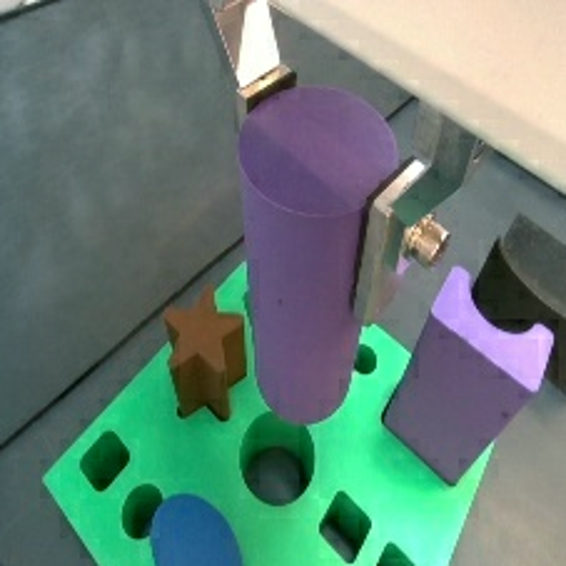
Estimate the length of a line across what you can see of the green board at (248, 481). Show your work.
Physical size ≈ 29.5 cm
Endpoints: (46, 481), (479, 481)
Size in the image = 479 − 46 = 433 px
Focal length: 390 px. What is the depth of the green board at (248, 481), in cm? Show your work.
Depth = focal length × physical size ÷ size in the image = 390 × 29.5 ÷ 433 = 26.6 cm
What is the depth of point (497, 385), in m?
0.202
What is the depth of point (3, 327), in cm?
30.7
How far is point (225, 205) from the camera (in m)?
0.414
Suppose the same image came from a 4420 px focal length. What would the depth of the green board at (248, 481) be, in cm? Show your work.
Depth = focal length × physical size ÷ size in the image = 4420 × 29.5 ÷ 433 = 301.1 cm
